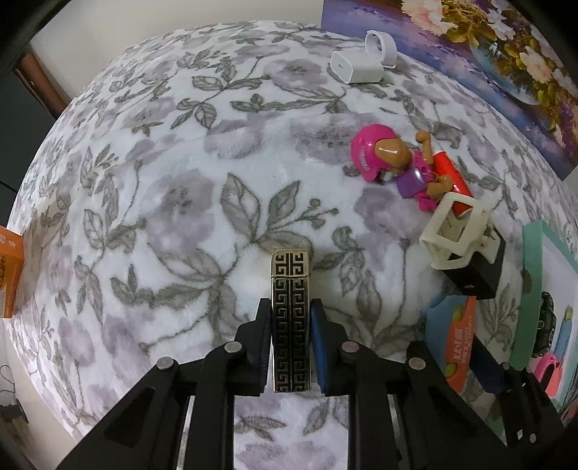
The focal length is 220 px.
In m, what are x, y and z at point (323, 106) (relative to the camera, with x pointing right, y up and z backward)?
(0.031, 0.126, -0.167)

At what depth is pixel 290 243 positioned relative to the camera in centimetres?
13.8

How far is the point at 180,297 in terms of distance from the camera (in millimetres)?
130

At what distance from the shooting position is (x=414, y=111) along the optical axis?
0.551ft

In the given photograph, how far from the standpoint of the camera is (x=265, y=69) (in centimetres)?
18.4

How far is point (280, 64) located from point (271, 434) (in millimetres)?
337

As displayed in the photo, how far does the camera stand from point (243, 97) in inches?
6.76

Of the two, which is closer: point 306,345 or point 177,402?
point 177,402

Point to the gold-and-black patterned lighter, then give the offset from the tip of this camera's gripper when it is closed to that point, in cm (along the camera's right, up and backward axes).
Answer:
(291, 318), offset (0.2, -0.2, 1.8)

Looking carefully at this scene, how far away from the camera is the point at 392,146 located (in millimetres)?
115

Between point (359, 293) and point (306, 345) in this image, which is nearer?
point (306, 345)

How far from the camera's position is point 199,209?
0.471 feet

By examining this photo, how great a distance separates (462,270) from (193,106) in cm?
26.5

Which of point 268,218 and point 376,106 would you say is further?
point 376,106

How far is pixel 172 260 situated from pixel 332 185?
121mm

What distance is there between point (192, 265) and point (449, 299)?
166 mm

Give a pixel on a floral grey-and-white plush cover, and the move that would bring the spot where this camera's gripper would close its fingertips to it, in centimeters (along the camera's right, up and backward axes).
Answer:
(173, 188), offset (-8.6, 8.0, -1.7)

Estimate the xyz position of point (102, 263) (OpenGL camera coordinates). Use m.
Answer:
(-0.152, -0.013, -0.135)

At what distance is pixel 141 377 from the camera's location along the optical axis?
11.5cm
